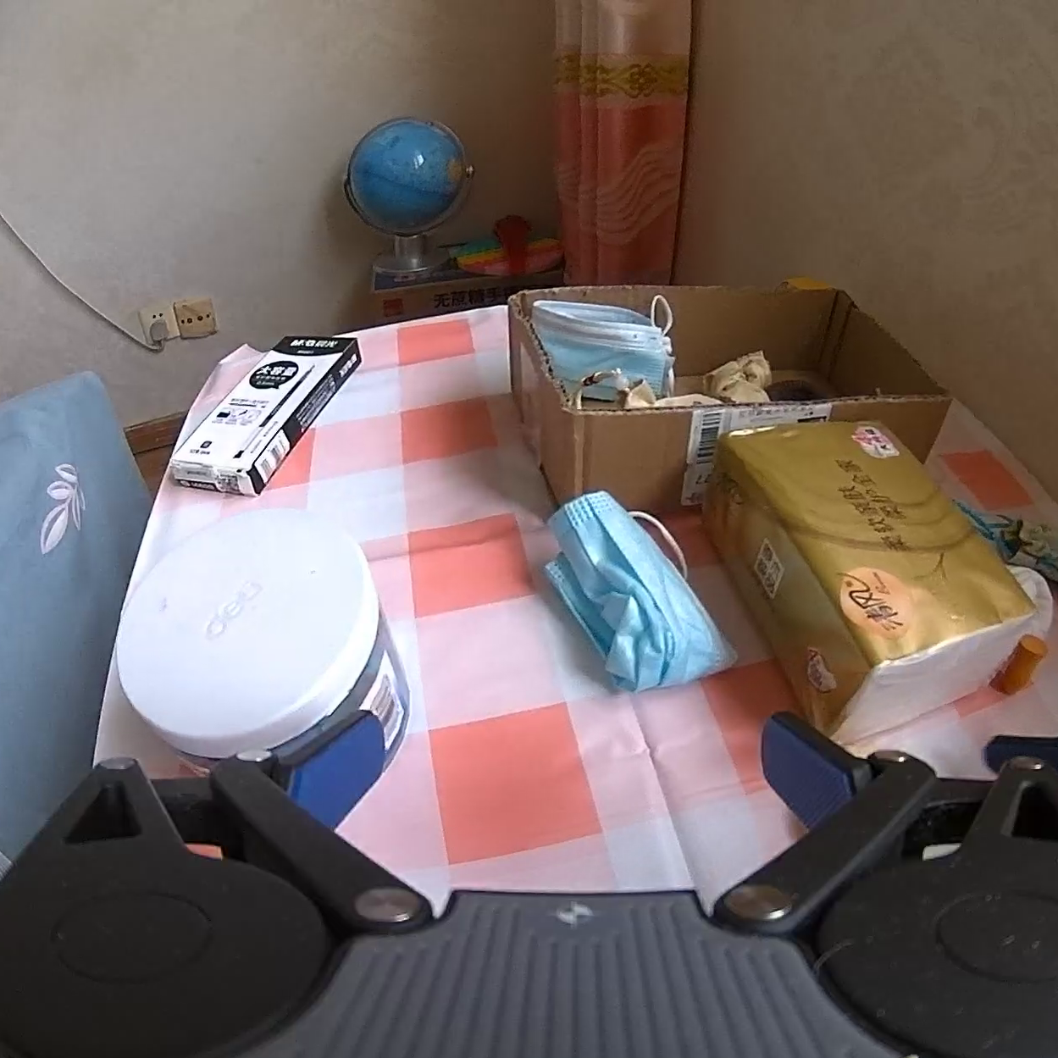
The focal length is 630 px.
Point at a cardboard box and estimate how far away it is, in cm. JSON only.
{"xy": [653, 456], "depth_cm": 28.3}
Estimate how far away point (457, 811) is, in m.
0.214
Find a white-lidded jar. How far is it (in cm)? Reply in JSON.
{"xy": [252, 640], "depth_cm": 18.0}
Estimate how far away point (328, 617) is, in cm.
18.7
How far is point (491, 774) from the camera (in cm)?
22.4
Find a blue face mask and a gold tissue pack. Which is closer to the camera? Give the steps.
Blue face mask: at (634, 606), depth ≈ 23.6 cm
Gold tissue pack: at (874, 590), depth ≈ 20.7 cm
Depths: 20.7 < 23.6
Closer to the camera: gold tissue pack
